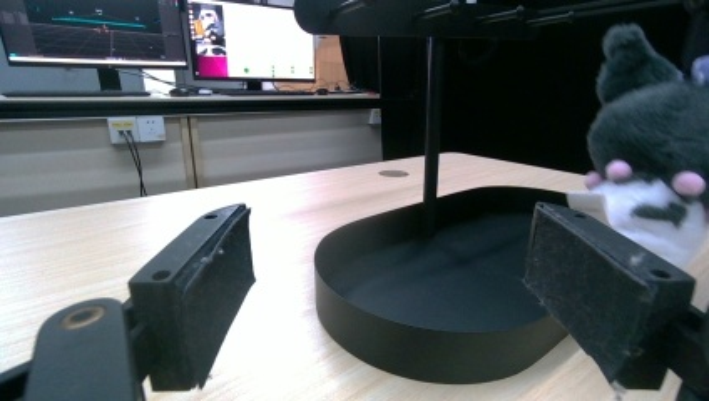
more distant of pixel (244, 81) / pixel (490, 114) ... Pixel (244, 81).
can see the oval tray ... Yes.
